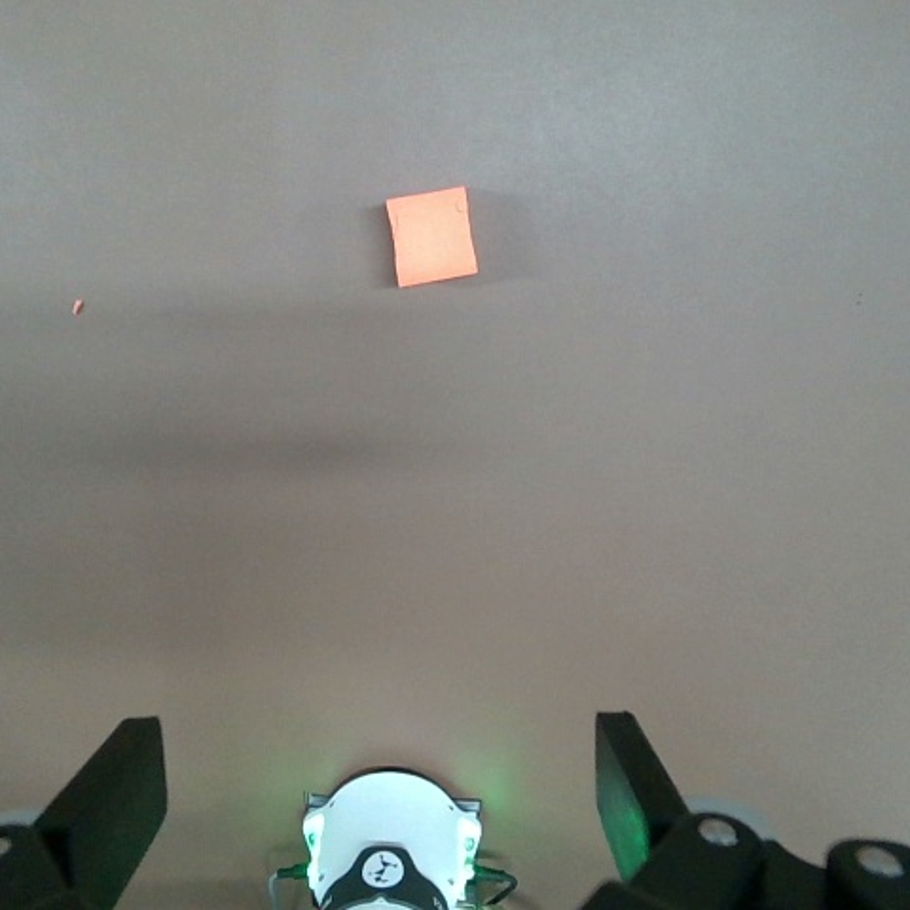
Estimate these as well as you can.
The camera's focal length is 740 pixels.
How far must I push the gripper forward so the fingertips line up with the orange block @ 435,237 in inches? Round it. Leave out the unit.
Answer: 16
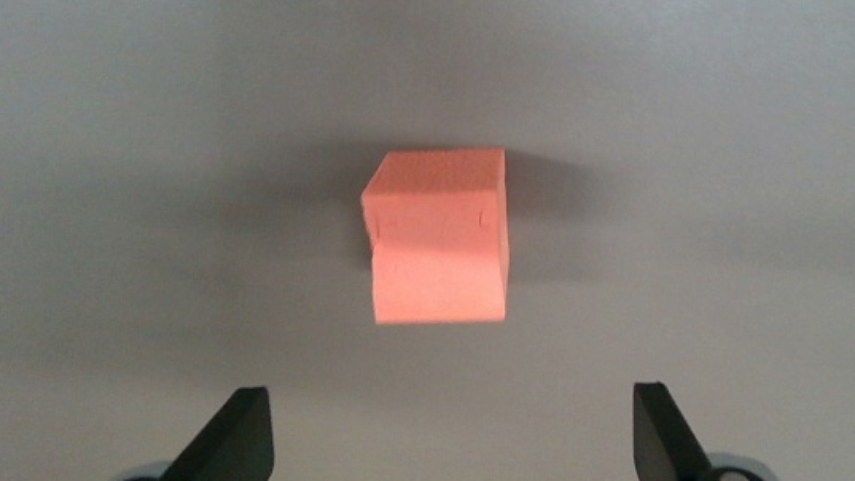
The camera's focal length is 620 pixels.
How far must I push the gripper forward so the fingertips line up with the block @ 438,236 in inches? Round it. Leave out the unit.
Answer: 4
